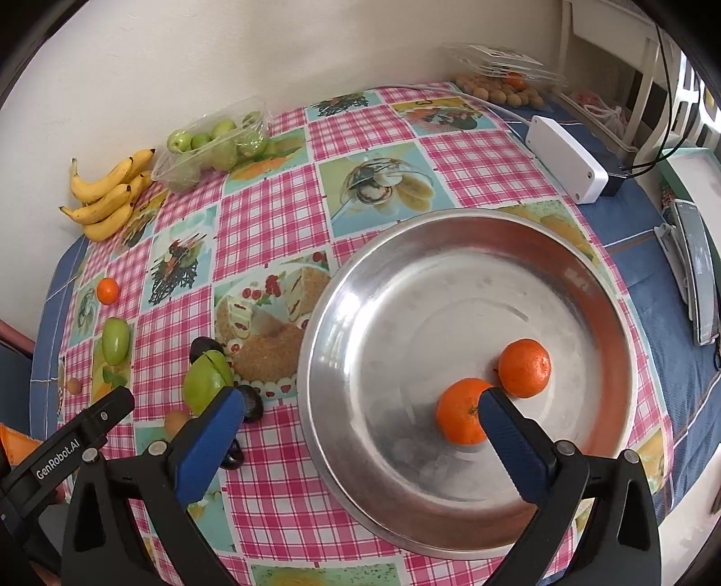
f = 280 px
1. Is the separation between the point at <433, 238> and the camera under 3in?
no
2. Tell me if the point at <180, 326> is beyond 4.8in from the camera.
yes
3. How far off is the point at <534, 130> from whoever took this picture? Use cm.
22.8cm
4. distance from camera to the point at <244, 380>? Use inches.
7.8in
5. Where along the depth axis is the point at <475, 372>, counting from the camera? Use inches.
6.8in
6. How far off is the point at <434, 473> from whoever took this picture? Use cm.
15.1cm
